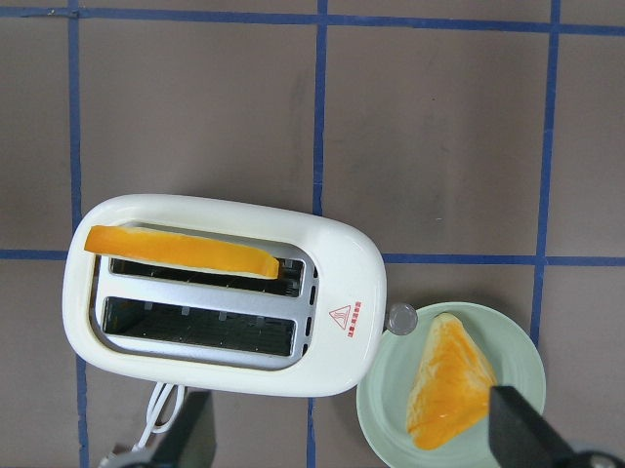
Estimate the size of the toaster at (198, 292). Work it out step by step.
Actual size ≈ 22.1 cm
Opposite edges: (64, 274), (383, 317)
Apparent size = sqrt((383 - 64)^2 + (317 - 274)^2) = 322 px
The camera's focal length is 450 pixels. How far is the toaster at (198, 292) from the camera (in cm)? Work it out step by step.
Depth = focal length * actual size / apparent size = 450 * 22.1 / 322 = 30.9 cm
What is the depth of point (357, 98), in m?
0.462
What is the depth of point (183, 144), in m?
0.460
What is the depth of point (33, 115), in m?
0.452
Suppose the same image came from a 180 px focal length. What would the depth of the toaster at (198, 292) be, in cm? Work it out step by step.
Depth = focal length * actual size / apparent size = 180 * 22.1 / 322 = 12.4 cm
